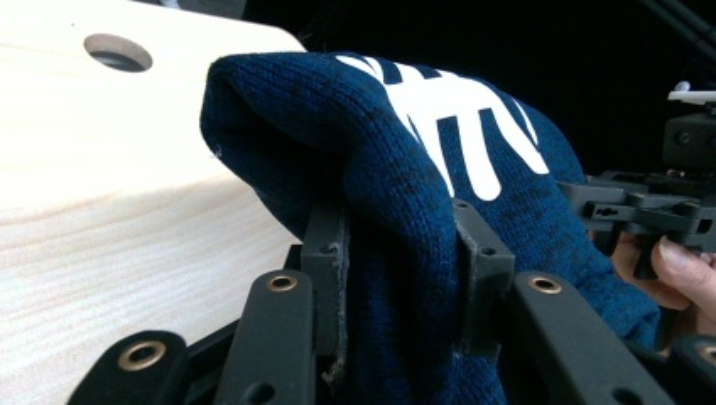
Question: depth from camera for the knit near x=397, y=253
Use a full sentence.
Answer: From where the picture was taken, the knit near x=397, y=253 is about 84 millimetres away.

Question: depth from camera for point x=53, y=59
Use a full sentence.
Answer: From where the picture was taken, point x=53, y=59 is about 274 millimetres away.

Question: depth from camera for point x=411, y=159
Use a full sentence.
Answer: From where the picture was taken, point x=411, y=159 is about 80 millimetres away.

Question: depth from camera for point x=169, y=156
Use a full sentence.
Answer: From where the picture was taken, point x=169, y=156 is about 277 millimetres away.

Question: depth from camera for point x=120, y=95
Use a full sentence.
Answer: From where the picture was taken, point x=120, y=95 is about 287 millimetres away.

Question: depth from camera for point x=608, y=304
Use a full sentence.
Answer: From where the picture was taken, point x=608, y=304 is about 166 millimetres away.

